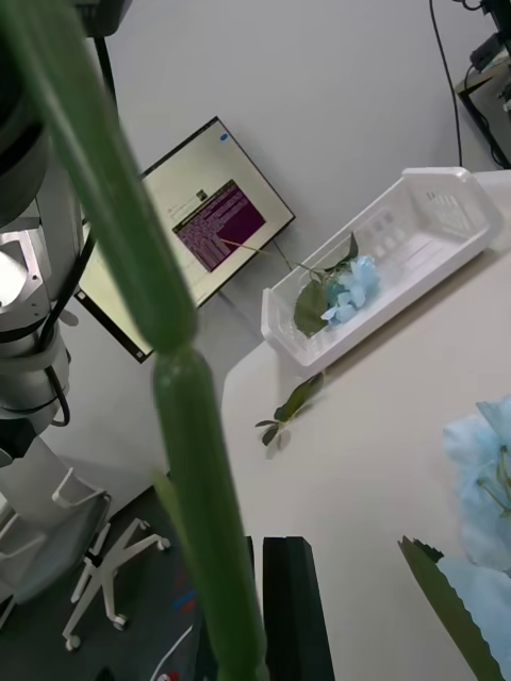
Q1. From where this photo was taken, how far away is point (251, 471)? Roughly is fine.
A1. 62 cm

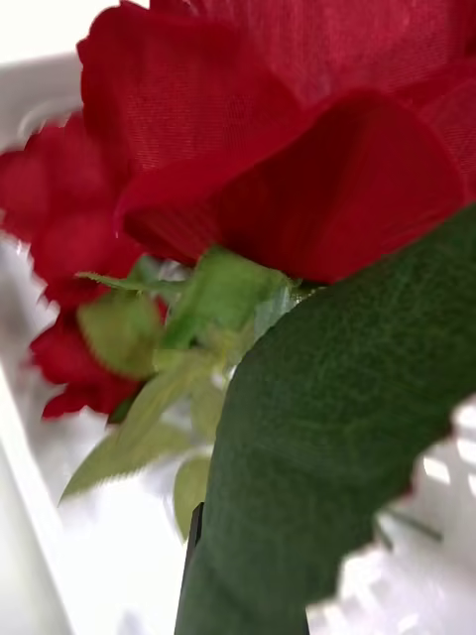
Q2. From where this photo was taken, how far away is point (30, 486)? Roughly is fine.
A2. 22 cm

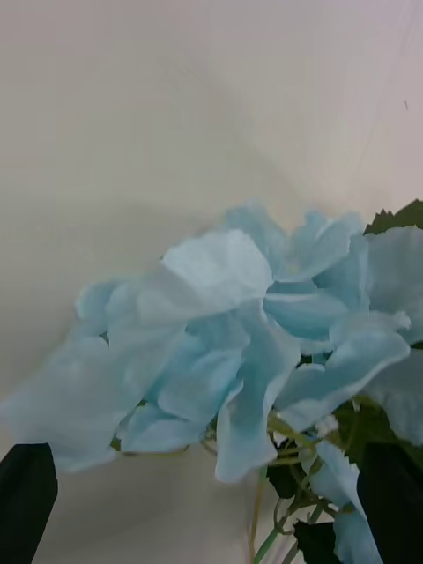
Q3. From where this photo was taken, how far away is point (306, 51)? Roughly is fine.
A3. 17 cm

